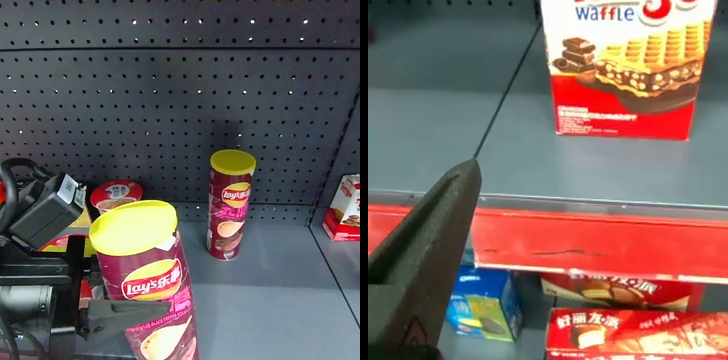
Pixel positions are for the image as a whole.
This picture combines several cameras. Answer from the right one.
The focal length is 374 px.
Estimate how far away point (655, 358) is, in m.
0.47
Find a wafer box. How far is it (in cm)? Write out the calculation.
Location: (624, 59)
Edges: (548, 60), (705, 60)
Apparent span = 705 - 548 = 157 px
True span ≈ 9.6 cm
Distance from the camera = focal length * true span / apparent span = 374 * 9.6 / 157 = 22.9 cm
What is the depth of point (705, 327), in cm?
47.8
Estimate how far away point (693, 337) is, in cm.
47.1
